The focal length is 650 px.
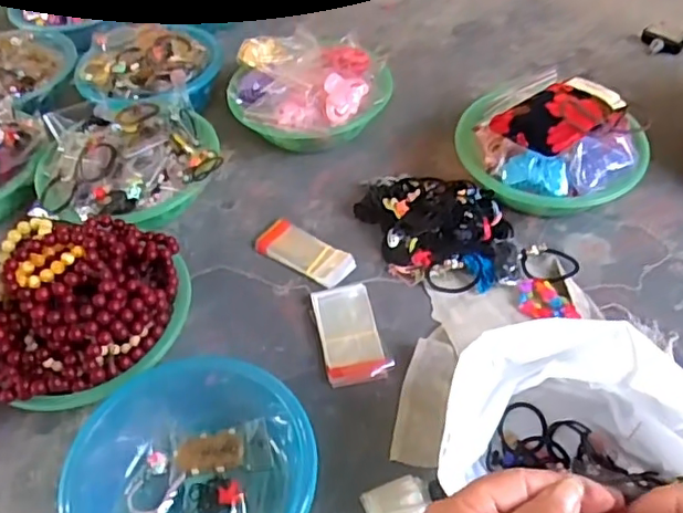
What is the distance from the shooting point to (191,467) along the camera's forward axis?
64.2cm

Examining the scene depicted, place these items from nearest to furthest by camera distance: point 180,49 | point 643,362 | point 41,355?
point 643,362 < point 41,355 < point 180,49

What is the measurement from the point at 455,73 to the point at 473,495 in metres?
0.911

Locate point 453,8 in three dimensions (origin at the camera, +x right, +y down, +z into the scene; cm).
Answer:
(21.6, -47.8, 124.4)

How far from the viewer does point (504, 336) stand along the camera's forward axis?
1.921 feet

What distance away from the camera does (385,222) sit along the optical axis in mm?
847

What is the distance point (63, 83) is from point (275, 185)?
1.383 ft

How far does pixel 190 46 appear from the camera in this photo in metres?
1.005

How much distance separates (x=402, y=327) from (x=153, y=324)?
27.9 cm

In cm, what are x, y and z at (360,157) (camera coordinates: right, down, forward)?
(2.9, -14.7, 95.7)

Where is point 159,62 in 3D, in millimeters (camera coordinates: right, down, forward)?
(-271, -289, 962)

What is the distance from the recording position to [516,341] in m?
0.586

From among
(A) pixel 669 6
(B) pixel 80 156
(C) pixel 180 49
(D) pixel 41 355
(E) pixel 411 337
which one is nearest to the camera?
(D) pixel 41 355

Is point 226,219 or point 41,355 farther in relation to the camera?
point 226,219

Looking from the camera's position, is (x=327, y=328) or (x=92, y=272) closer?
(x=92, y=272)

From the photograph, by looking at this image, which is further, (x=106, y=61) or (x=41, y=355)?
(x=106, y=61)

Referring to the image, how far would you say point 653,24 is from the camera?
1.203m

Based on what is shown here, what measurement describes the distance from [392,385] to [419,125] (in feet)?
1.532

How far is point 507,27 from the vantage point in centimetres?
116.7

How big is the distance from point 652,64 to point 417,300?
0.639 meters

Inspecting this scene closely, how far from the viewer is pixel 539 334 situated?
1.914 ft

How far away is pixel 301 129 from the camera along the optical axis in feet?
2.923

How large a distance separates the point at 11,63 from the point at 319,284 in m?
0.660
